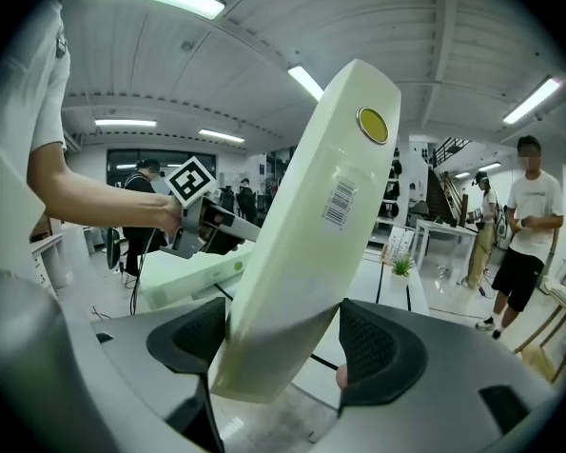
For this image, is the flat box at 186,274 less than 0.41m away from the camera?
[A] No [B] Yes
[B] Yes
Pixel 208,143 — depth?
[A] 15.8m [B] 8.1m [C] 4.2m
[C] 4.2m
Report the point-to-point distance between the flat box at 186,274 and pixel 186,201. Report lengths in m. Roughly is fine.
0.2m.
